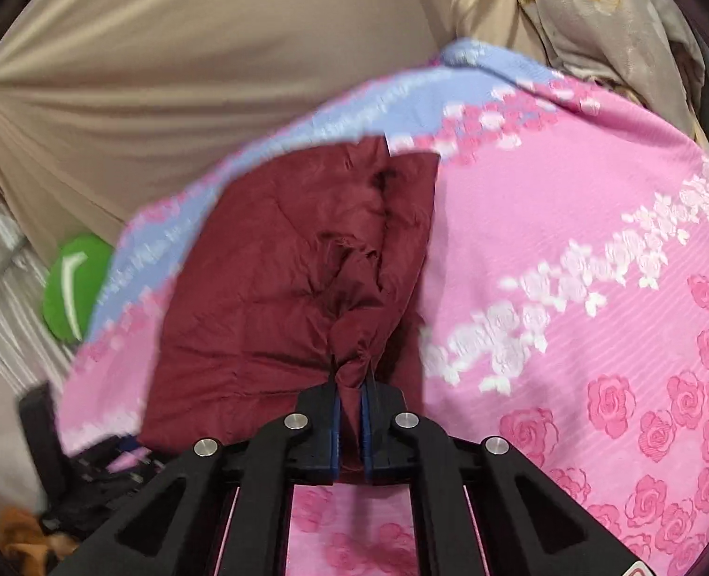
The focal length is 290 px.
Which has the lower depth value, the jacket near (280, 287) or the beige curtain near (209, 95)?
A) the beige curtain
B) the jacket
B

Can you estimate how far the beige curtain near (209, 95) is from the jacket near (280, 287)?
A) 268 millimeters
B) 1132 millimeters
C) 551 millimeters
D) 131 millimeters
C

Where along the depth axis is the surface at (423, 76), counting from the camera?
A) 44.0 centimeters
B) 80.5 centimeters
A

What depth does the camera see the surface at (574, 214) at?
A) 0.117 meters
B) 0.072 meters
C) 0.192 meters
C

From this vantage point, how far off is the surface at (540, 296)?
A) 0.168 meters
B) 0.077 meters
A

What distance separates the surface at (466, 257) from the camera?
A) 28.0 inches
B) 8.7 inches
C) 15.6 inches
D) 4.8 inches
B

